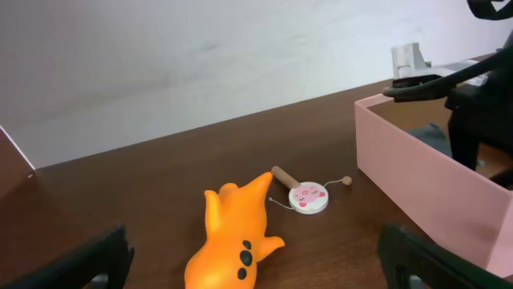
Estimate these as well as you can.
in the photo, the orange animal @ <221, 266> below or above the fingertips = below
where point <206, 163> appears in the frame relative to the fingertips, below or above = above
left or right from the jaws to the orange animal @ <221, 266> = left
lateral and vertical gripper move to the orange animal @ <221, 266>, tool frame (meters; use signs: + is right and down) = (-0.03, 0.11)
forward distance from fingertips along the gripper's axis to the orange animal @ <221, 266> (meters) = 0.08
